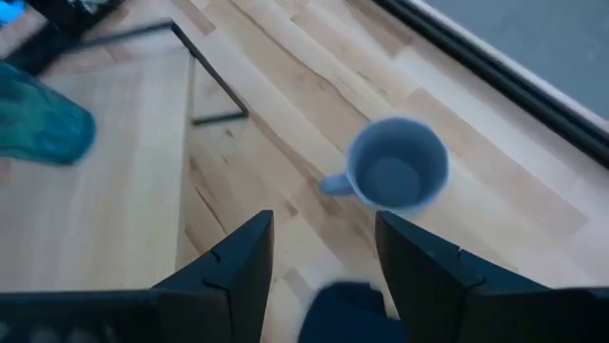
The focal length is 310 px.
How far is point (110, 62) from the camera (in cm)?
53.0
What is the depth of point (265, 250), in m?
0.09
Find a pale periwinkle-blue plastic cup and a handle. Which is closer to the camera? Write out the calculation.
Pale periwinkle-blue plastic cup: at (394, 176), depth ≈ 35.7 cm
Handle: at (335, 185), depth ≈ 29.4 cm
Compare the depths: 29.4 < 35.7
Answer: handle
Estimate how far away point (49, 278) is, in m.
0.27
